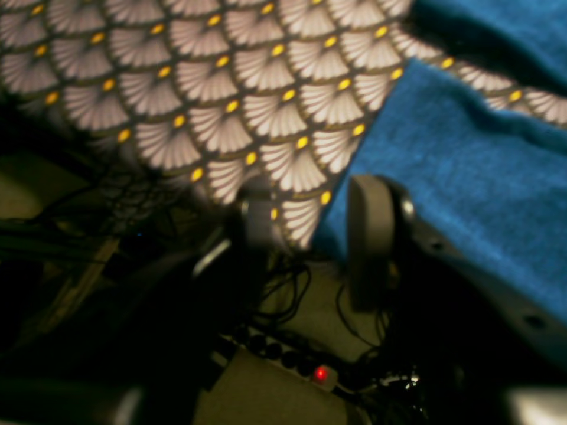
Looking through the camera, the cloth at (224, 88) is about 16.5 centimetres away.
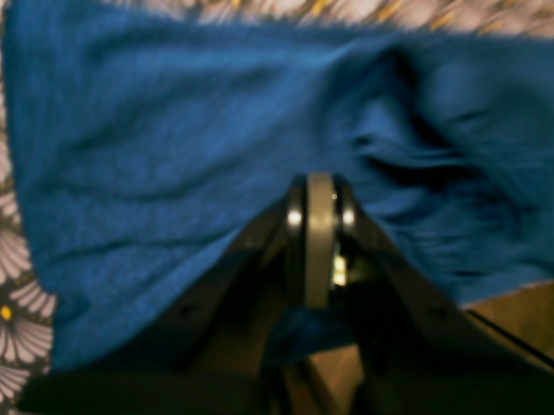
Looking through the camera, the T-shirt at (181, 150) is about 13.0 centimetres away.
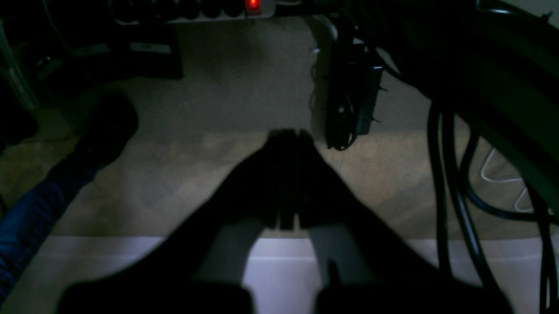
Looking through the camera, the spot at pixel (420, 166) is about 86.9 centimetres away.
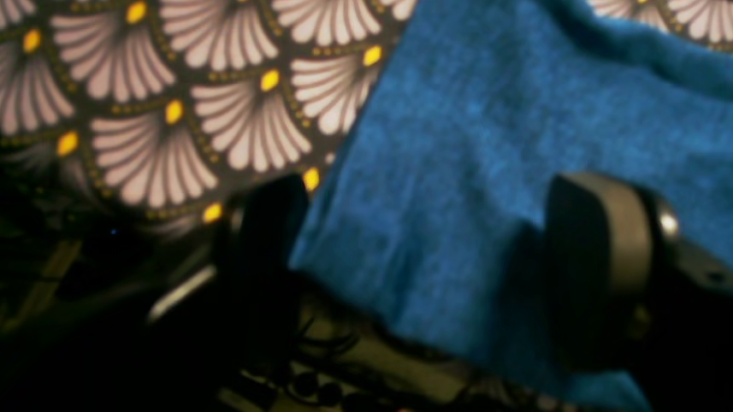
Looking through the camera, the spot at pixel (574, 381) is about 11.2 centimetres away.
